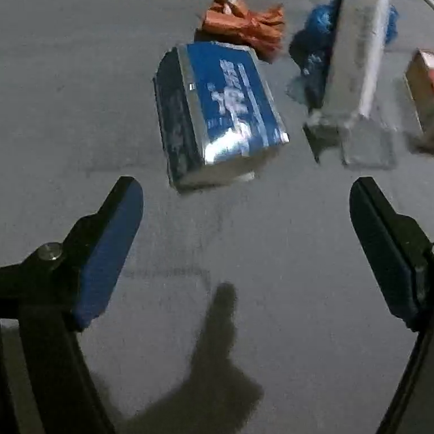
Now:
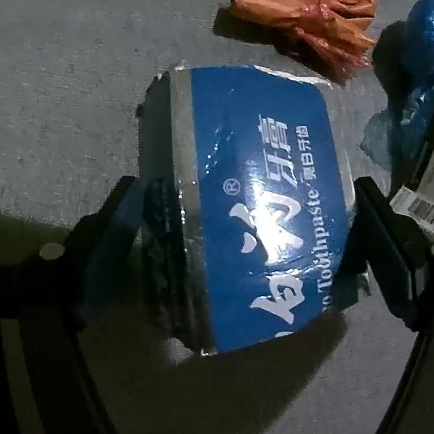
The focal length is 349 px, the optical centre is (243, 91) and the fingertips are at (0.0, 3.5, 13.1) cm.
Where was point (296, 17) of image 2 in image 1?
[239, 28]
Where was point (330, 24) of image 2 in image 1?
[257, 28]
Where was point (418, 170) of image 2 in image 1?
[321, 99]
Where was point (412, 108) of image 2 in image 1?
[309, 65]
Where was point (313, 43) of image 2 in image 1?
[250, 41]
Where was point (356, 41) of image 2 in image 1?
[273, 35]
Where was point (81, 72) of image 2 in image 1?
[117, 61]
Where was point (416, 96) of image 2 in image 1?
[311, 59]
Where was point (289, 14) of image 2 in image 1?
[235, 26]
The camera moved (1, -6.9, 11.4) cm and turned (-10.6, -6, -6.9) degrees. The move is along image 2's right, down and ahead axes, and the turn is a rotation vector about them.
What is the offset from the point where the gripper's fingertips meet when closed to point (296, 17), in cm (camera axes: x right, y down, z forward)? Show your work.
Same point in image 1: (239, 28)
Lens distortion: small
With the camera's turn undone = (239, 28) rotated by (10.6, 6, 6.9) degrees = (289, -40)
Parallax in y = -40 − 17 = -57 px
Pixels from centre = -40 − 91 = -131 px
Depth = (focal length × move down − pixels from centre × move ahead) / parallax = (349 × (-6.9) − (-131) × 11.4) / (-57) = (-2408.1 − (-1493.4)) / (-57) = -914.7 / (-57) = 16.0 cm
Right of the camera = (x − centre x) × depth / focal length = (296 − 243) × 16.0 / 349 = 2.4 cm
Down from the camera = (y − centre y) × depth / focal length = (17 − 91) × 16.0 / 349 = -3.4 cm
Offset = (right, down, depth) − fingertips = (2.4, -3.4, 16.0) − (0.0, 3.5, 13.1) = (2.4, -6.9, 2.9) cm
Between the fingers? no
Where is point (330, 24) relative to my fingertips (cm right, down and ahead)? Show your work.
Same point in image 1: (257, 28)
Lens distortion: small
With the camera's turn undone = (257, 28) rotated by (10.6, 6, 6.9) degrees = (308, -38)
Parallax in y = -38 − 24 = -62 px
Pixels from centre = -38 − 91 = -129 px
Depth = (focal length × move down − pixels from centre × move ahead) / parallax = (349 × (-6.9) − (-129) × 11.4) / (-62) = (-2408.1 − (-1470.6)) / (-62) = -937.5 / (-62) = 15.1 cm
Right of the camera ≈ 3.9 cm
Down from the camera ≈ -3.1 cm
Offset = (right, down, depth) − fingertips = (3.9, -3.1, 15.1) − (0.0, 3.5, 13.1) = (3.9, -6.6, 2.0) cm
Between the fingers? no
